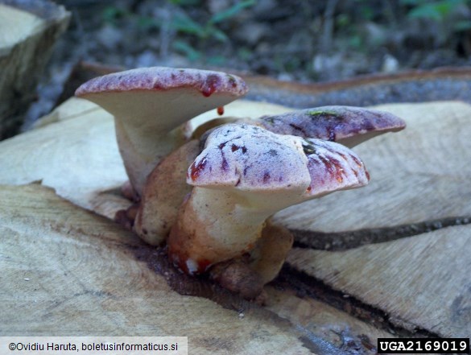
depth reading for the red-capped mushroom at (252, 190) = 36.6 centimeters.
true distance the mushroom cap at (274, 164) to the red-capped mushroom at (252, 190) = 1.4 centimeters.
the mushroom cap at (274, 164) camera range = 36.8 centimeters.
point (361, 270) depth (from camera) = 47.8 centimeters.
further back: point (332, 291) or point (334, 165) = Point (332, 291).
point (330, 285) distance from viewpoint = 47.6 centimeters.
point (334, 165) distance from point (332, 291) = 11.3 centimeters.
